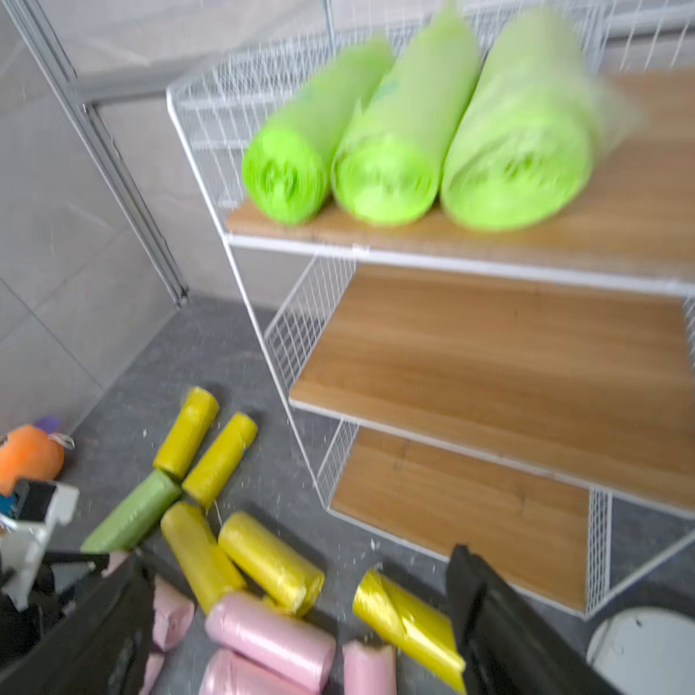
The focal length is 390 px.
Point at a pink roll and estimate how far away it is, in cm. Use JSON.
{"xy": [277, 640], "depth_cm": 41.3}
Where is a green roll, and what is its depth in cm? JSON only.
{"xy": [288, 157], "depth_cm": 19.1}
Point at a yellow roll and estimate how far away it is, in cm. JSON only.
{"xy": [404, 618], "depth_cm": 40.0}
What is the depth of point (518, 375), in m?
0.315
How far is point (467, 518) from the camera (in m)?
0.478
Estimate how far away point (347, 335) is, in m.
0.390
